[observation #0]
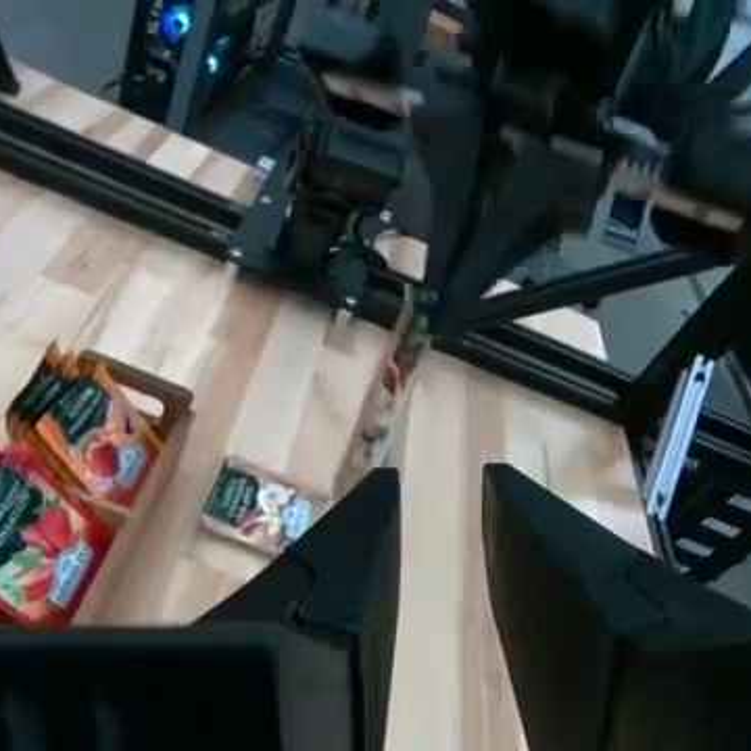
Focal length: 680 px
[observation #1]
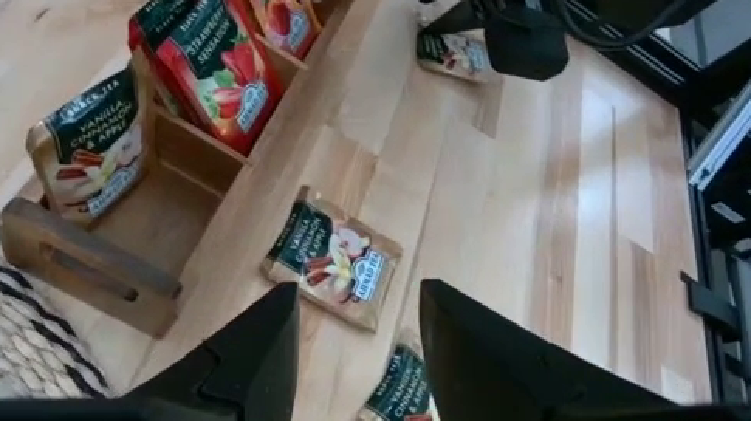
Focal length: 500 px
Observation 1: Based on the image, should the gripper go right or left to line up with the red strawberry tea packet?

left

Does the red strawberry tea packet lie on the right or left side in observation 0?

left

